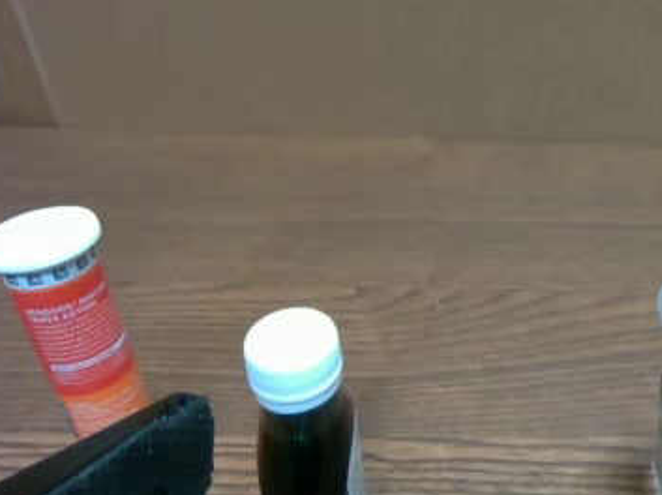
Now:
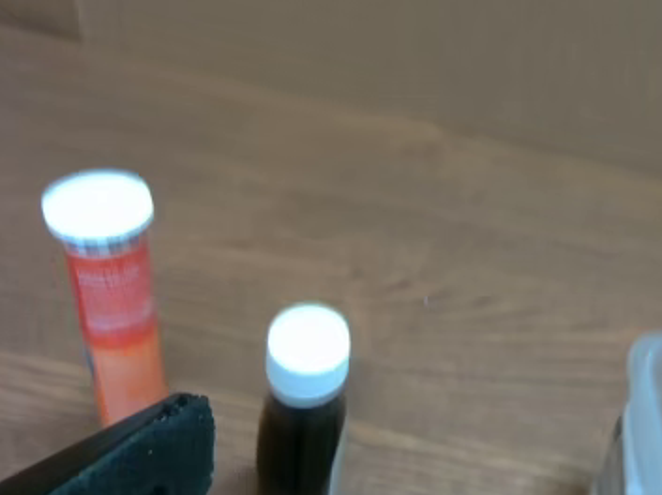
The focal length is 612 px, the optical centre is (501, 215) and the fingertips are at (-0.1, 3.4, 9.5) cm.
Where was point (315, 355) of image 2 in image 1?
[299, 354]
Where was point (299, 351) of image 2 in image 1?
[280, 352]
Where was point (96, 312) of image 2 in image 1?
[56, 353]
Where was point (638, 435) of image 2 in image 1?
out of view
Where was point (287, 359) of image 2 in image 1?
[268, 362]
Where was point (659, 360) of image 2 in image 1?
out of view
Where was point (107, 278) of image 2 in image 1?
[59, 310]
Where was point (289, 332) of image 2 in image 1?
[267, 335]
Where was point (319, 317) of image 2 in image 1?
[300, 317]
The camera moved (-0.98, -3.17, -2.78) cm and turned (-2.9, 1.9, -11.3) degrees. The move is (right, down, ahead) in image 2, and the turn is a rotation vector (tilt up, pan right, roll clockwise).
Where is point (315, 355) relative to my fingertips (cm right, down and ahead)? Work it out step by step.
Same point in image 1: (299, 354)
Lens distortion: small
Without the rotation = (299, 354) rotated by (2.9, -1.9, 11.3) degrees = (258, 279)
Shift in y = 279 - 355 = -76 px
Pixels from centre = 279 - 215 = 64 px
Depth = (focal length · move down - pixels from centre · move ahead) / shift = (612 · (-3.17) - 64 · (-2.78)) / (-76) = (-1940.04 - (-177.92)) / (-76) = -1762.12 / (-76) = 23.2 cm
Right of the camera = (x - centre x) · depth / focal length = (315 - 501) · 23.2 / 612 = -7.1 cm
Down from the camera = (y - centre y) · depth / focal length = (355 - 215) · 23.2 / 612 = 5.3 cm
Offset = (right, down, depth) - fingertips = (-7.1, 5.3, 23.2) - (-0.1, 3.4, 9.5) = (-7.0, 1.9, 13.7) cm
Between the fingers? no
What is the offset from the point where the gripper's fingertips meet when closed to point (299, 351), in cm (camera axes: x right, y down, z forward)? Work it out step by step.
Same point in image 1: (280, 352)
Lens distortion: small
Without the rotation = (280, 352) rotated by (2.9, -1.9, 11.3) degrees = (239, 274)
Shift in y = 274 - 351 = -77 px
Pixels from centre = 274 - 215 = 59 px
Depth = (focal length · move down - pixels from centre · move ahead) / shift = (612 · (-3.17) - 59 · (-2.78)) / (-77) = (-1940.04 - (-164.02)) / (-77) = -1776.02 / (-77) = 23.1 cm
Right of the camera = (x - centre x) · depth / focal length = (299 - 501) · 23.1 / 612 = -7.6 cm
Down from the camera = (y - centre y) · depth / focal length = (351 - 215) · 23.1 / 612 = 5.1 cm
Offset = (right, down, depth) - fingertips = (-7.6, 5.1, 23.1) - (-0.1, 3.4, 9.5) = (-7.5, 1.7, 13.6) cm
Between the fingers? no
